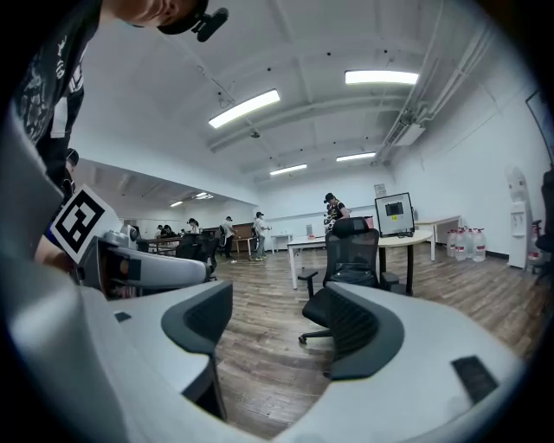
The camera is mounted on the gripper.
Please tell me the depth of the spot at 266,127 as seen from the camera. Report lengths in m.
2.878 meters.

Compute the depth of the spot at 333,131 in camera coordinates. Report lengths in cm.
324.8 centimeters from the camera.

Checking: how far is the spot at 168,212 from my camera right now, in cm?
Looks like 597.3 centimeters.

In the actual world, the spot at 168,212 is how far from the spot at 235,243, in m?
I'd say 4.259 meters.

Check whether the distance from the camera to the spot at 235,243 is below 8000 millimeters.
yes

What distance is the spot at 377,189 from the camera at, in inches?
About 172.0 inches from the camera.

